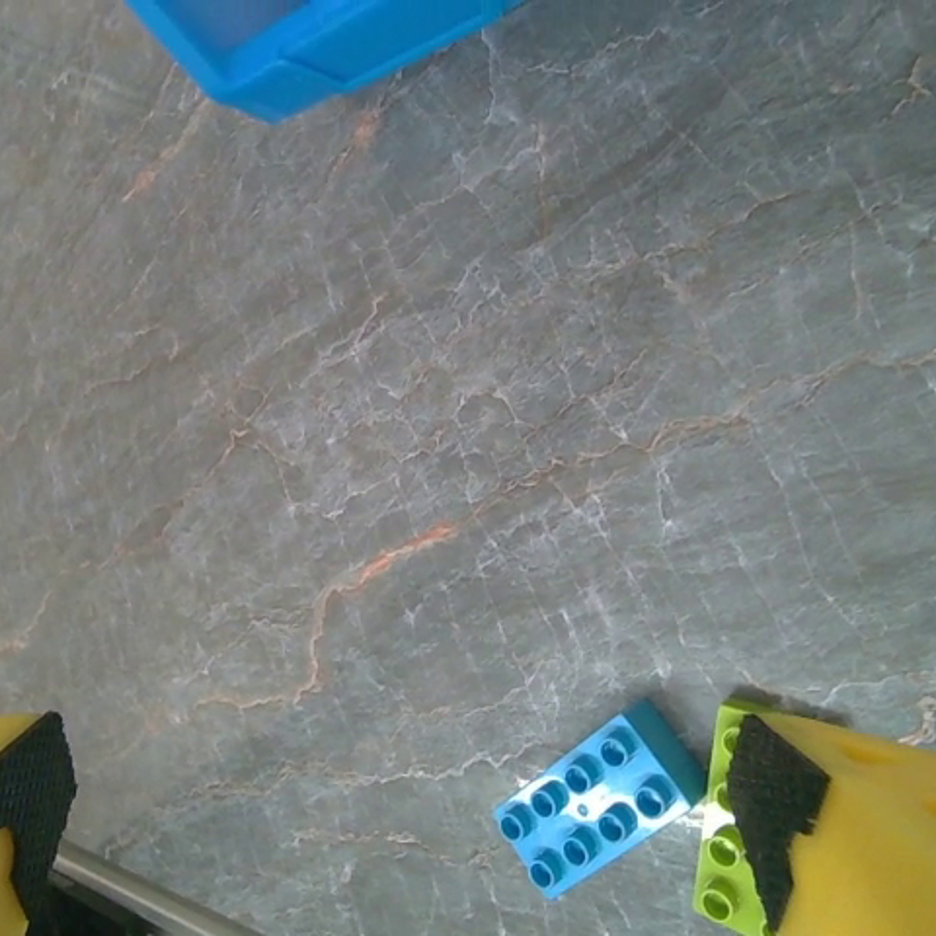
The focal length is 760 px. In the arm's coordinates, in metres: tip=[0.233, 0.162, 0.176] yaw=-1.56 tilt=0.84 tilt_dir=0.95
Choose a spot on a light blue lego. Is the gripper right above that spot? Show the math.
Light blue lego: at (628, 780)
Going straight down, the gripper lands at: (781, 586)
Offset right in the image ≈ -0.037 m
Offset up in the image ≈ -0.060 m
Image right, in the arm's axes = (cos(yaw), sin(yaw)) = (cos(-1.56), sin(-1.56)) = (0.011, -1.000)
Image up, in the arm's axes = (-sin(yaw), cos(yaw)) = (1.000, 0.011)
Move = offset right * image right + offset up * image up = -0.037 * (0.011, -1.000) + (-0.060) * (1.000, 0.011) = (-0.060, 0.036) m
New position = tip + move = (0.233, 0.162) + (-0.060, 0.036) = (0.173, 0.198) m
Length of the move = sqrt((-0.060)^2 + 0.036^2) = 0.070 m
Lined up (within 0.02 m)? 0.070 >= 0.02, so no
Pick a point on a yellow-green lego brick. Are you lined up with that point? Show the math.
Yellow-green lego brick: at (724, 897)
Going straight down, the gripper lands at: (781, 586)
Offset right in the image ≈ -0.012 m
Offset up in the image ≈ -0.089 m
Image right, in the arm's axes = (cos(yaw), sin(yaw)) = (cos(-1.56), sin(-1.56)) = (0.011, -1.000)
Image up, in the arm's axes = (-sin(yaw), cos(yaw)) = (1.000, 0.011)
Move = offset right * image right + offset up * image up = -0.012 * (0.011, -1.000) + (-0.089) * (1.000, 0.011) = (-0.089, 0.011) m
New position = tip + move = (0.233, 0.162) + (-0.089, 0.011) = (0.144, 0.173) m
Length of the move = sqrt((-0.089)^2 + 0.011^2) = 0.090 m
Lined up (within 0.02 m)? 0.090 >= 0.02, so no
